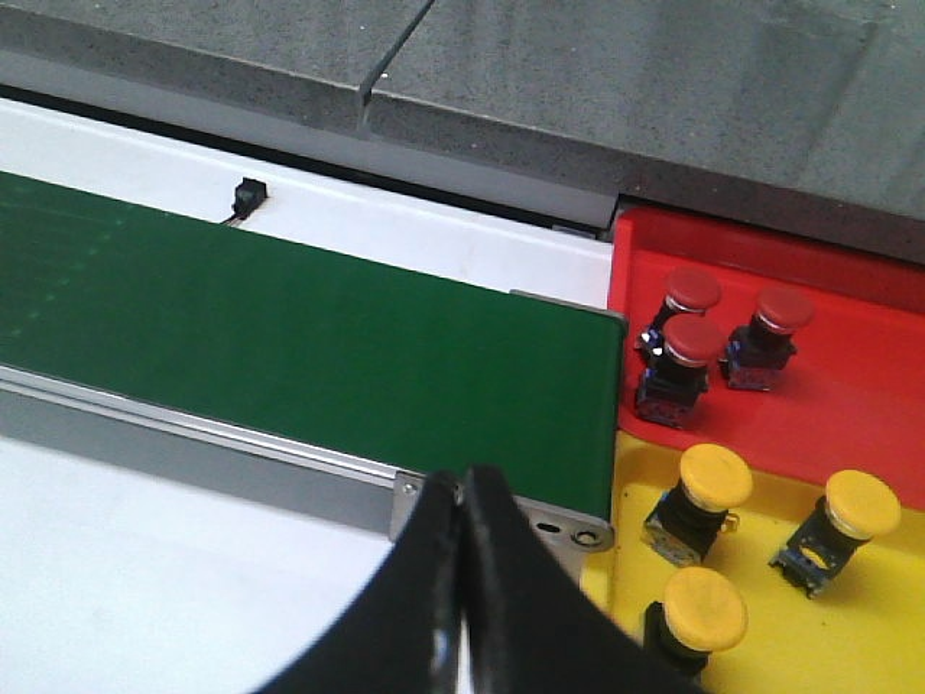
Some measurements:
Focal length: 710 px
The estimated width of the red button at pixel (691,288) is 0.037 metres.
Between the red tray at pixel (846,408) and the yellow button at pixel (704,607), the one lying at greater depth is the red tray.
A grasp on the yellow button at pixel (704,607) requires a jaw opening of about 0.036 metres.
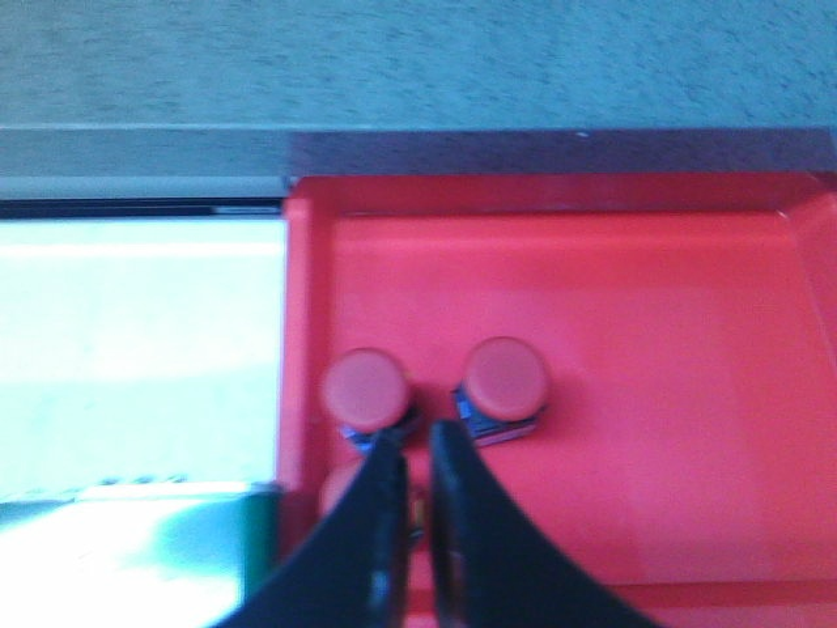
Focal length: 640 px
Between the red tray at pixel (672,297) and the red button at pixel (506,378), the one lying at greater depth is the red tray.
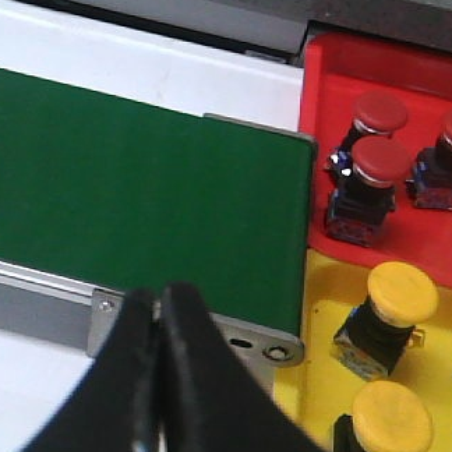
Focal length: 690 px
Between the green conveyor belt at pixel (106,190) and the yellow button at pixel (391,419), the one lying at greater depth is the green conveyor belt.
